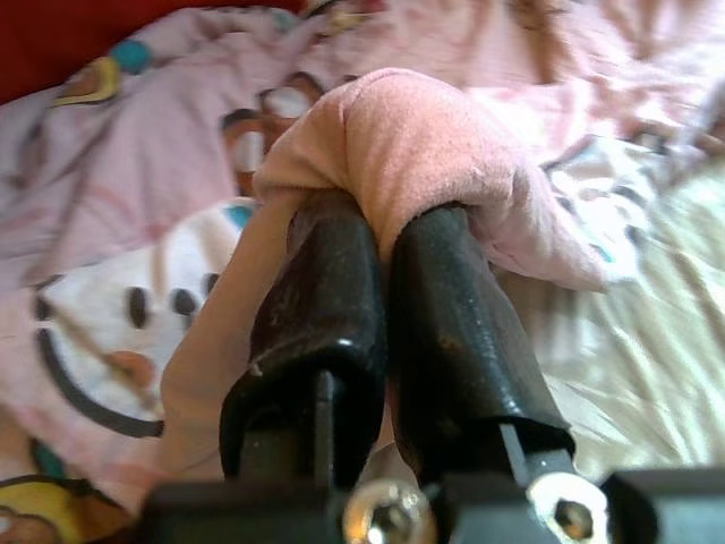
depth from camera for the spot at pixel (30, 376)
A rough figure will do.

252 millimetres

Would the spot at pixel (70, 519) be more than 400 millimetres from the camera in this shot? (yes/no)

no

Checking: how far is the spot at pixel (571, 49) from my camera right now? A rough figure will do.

460 millimetres

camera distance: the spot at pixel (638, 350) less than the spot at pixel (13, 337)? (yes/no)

no

